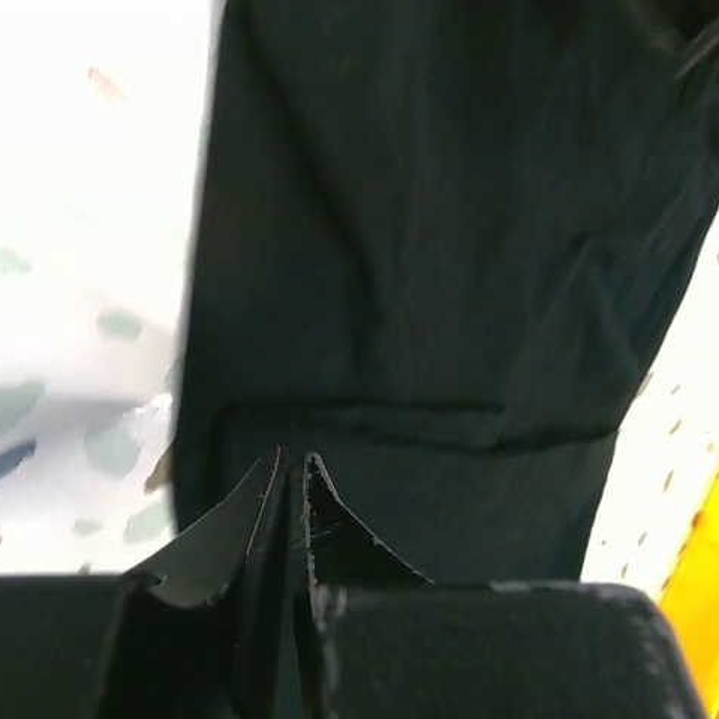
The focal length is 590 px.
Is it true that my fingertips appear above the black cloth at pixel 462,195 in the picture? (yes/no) No.
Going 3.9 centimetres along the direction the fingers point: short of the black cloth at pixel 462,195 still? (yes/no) Yes.
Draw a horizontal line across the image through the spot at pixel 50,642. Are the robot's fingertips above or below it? Above.
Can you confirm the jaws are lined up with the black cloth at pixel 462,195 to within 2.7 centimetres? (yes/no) No.
